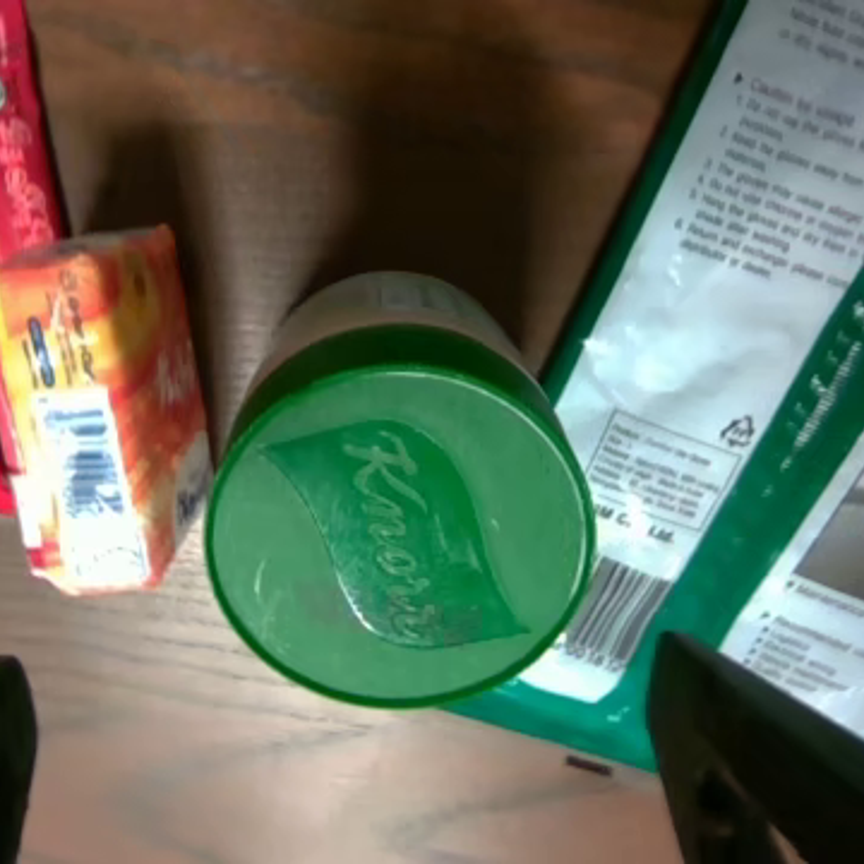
If I drag the jar at (402, 553) straight toward the pouch at (810, 409), which way does it move in the image, right or left?
Right.
Slicing the image top to bottom at a point between the pouch at (810, 409) and the jar at (402, 553), would the jar at (402, 553) be in the left or right half?
Left.
